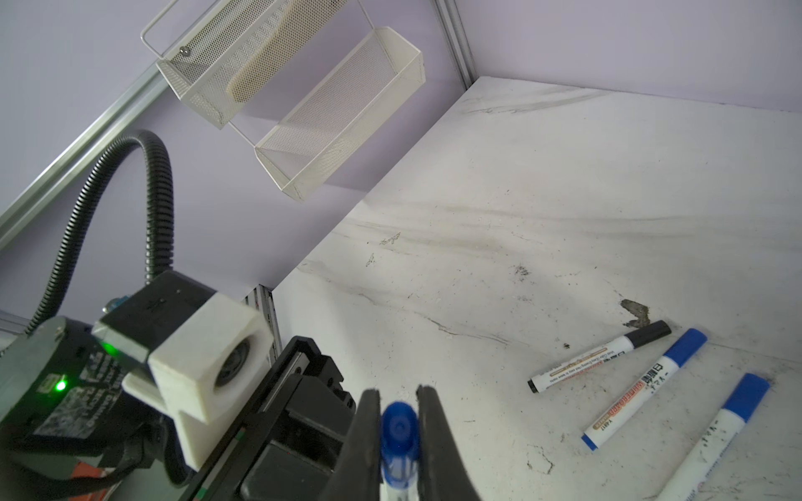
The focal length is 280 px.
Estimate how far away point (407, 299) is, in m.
0.452
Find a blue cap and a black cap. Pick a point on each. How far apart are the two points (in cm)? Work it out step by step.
Blue cap: at (689, 343), depth ≈ 24.8 cm
Black cap: at (658, 329), depth ≈ 26.4 cm
Offset across the image ≈ 1.4 cm
Depth offset = 26.4 − 24.8 = 1.6 cm
Distance = √(offset across the image² + depth offset²) = √(1.4² + 1.6²) = 2.1 cm
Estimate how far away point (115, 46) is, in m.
0.416
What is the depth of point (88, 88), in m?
0.424
